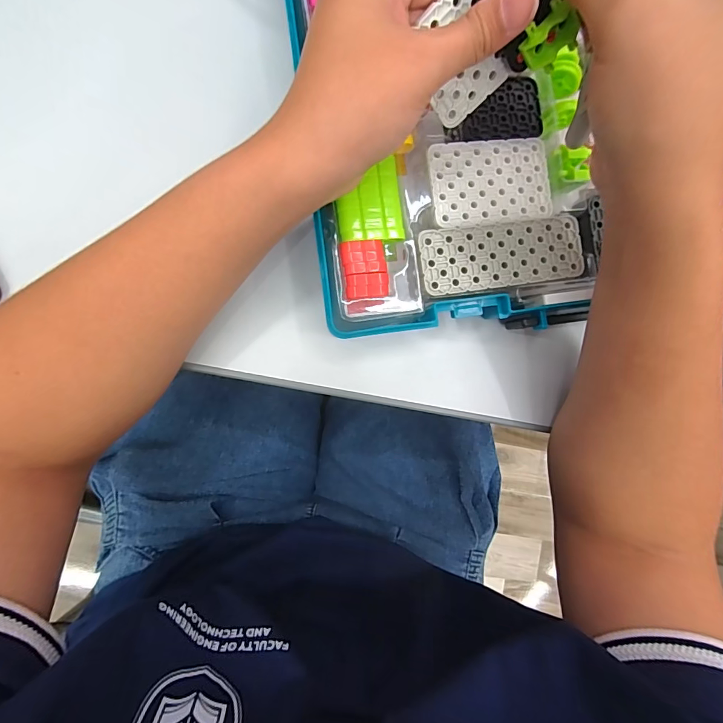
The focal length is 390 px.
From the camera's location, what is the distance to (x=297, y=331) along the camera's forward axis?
257 mm

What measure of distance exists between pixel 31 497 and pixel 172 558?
179mm

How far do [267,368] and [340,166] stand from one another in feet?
0.443

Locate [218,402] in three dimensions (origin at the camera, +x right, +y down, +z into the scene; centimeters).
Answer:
(-13.4, 3.8, 37.0)

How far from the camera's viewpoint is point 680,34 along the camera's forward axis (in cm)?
12.6

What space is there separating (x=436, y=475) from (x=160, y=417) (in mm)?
276

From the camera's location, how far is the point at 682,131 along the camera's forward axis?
0.138 m

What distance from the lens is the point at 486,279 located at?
231mm

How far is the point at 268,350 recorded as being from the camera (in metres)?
0.255

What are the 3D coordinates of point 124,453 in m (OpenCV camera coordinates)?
(-0.219, 0.085, 0.366)

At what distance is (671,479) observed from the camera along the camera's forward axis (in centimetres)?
21.3

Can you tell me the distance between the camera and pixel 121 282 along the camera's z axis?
0.574 feet

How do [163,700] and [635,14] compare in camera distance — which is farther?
[163,700]

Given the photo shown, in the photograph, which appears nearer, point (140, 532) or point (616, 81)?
point (616, 81)

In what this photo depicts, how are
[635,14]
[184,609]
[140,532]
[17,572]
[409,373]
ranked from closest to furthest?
[635,14]
[17,572]
[184,609]
[409,373]
[140,532]

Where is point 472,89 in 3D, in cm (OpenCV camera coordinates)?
(5.8, -14.2, 20.4)

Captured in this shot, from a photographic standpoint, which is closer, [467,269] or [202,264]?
[202,264]

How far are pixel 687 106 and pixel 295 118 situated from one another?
14.1 cm

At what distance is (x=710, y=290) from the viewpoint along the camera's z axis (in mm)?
170

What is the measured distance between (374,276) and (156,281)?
11.1 cm

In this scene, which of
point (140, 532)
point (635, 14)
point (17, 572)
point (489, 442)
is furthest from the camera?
point (489, 442)

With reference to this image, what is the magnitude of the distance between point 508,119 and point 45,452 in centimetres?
31.5

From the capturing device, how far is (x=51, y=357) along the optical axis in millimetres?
180
